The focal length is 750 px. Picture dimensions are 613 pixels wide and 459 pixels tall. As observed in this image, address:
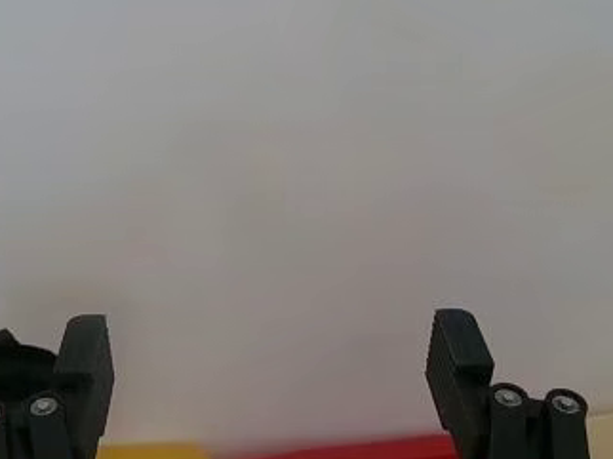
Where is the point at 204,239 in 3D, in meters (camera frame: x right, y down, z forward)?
(-0.046, 0.004, 0.335)

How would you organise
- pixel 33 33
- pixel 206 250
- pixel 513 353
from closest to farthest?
pixel 33 33, pixel 206 250, pixel 513 353

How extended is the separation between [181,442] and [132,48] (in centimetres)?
20.1

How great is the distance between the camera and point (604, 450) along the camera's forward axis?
46.0cm

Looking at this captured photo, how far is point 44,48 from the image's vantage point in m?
0.29

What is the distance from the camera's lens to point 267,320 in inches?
14.15

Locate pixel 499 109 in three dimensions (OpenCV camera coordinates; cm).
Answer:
(8.7, -5.4, 35.2)

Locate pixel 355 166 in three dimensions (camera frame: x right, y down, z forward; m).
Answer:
(0.021, -0.027, 0.336)

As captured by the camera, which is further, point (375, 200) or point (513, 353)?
point (513, 353)

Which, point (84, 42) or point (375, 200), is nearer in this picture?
point (84, 42)

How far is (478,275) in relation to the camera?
0.39 metres

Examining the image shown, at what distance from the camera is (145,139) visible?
312mm

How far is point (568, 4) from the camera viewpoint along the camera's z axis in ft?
1.13

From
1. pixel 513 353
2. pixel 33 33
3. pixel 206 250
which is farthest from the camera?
pixel 513 353

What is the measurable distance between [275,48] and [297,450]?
8.49 inches

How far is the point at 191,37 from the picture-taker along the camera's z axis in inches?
11.66

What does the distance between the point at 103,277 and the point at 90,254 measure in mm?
13

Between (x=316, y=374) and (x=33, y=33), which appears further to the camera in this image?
(x=316, y=374)

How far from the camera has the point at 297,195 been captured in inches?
13.11

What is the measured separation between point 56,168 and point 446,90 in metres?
0.17

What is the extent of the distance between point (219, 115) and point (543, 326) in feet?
0.72

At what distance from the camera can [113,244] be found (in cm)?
32.8

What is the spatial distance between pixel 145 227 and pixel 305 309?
3.42 inches
